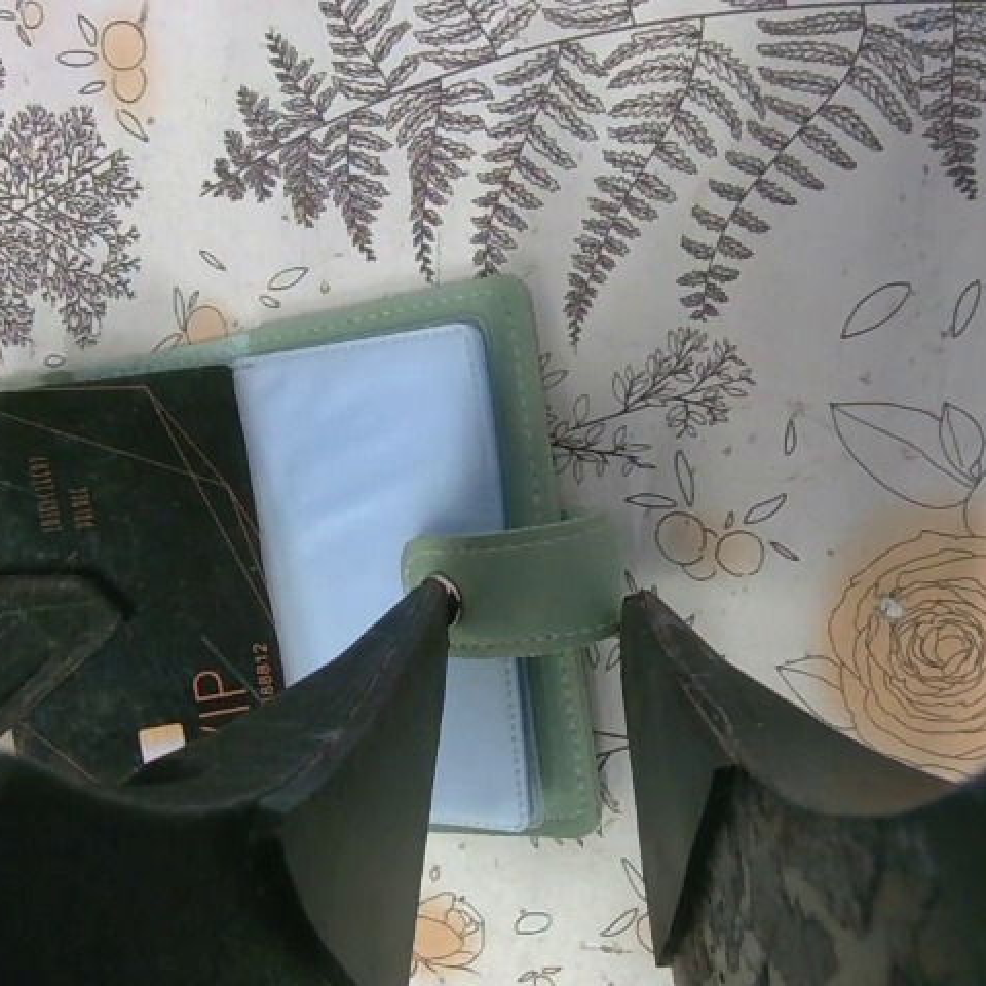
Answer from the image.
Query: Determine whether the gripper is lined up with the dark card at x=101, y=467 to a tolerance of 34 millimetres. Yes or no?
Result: No
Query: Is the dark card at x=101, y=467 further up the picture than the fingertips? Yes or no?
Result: Yes
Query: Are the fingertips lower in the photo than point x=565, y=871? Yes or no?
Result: No
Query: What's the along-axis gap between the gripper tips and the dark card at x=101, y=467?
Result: ~3.6 centimetres
